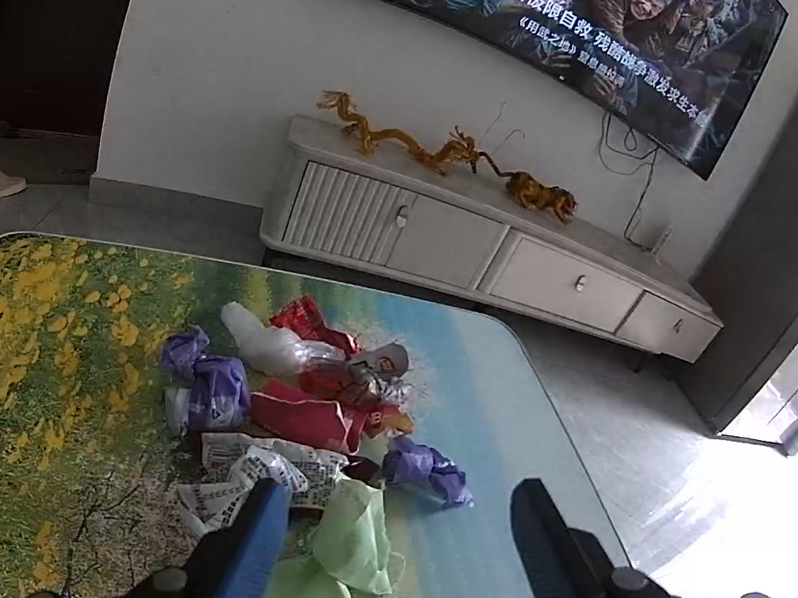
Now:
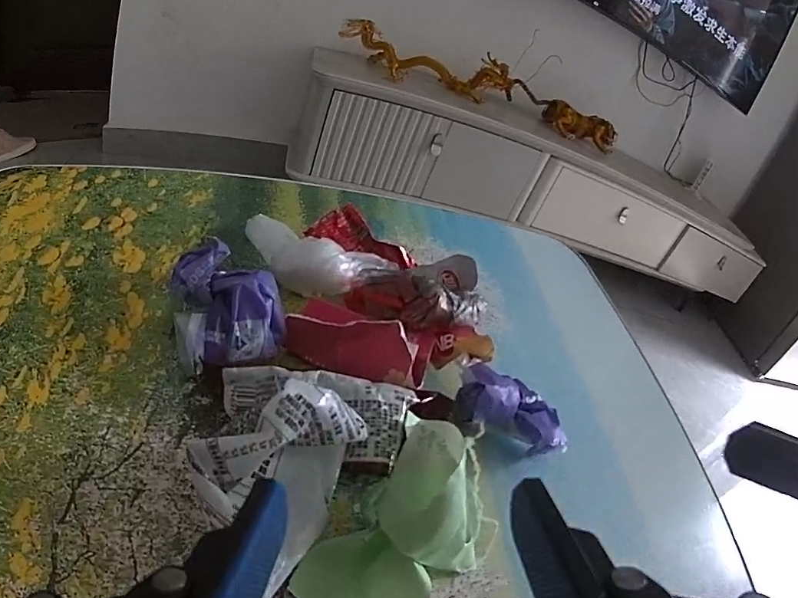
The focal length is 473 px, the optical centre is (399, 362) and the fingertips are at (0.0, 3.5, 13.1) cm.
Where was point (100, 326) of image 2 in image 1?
[104, 389]
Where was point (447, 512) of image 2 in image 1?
[357, 545]
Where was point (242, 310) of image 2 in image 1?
[218, 388]
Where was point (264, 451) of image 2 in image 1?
[232, 495]
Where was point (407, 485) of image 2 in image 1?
[330, 525]
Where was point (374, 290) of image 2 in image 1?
[320, 376]
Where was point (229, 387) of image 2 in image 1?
[207, 447]
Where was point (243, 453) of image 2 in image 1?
[217, 496]
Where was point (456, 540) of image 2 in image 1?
[369, 567]
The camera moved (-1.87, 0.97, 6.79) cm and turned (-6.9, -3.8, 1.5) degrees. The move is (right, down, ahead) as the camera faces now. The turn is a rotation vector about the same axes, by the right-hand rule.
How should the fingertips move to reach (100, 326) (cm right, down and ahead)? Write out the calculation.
Match in image 1: (104, 389)
Lens distortion: too large to triangulate
Depth: about 21.9 cm
Right of the camera: about -16.2 cm
Down from the camera: about -2.0 cm
Offset = (right, down, depth) - fingertips = (-16.2, -2.0, 21.9) - (0.0, 3.5, 13.1) = (-16.2, -5.5, 8.8) cm
If I closed now, would that point be between the fingertips? no
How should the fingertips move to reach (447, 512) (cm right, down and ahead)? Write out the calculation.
Match in image 1: (357, 545)
Lens distortion: too large to triangulate
Depth: about 15.2 cm
Right of the camera: about 1.6 cm
Down from the camera: about 5.0 cm
Offset = (right, down, depth) - fingertips = (1.6, 5.0, 15.2) - (0.0, 3.5, 13.1) = (1.6, 1.5, 2.1) cm
If I closed now, would that point be between the fingertips? no
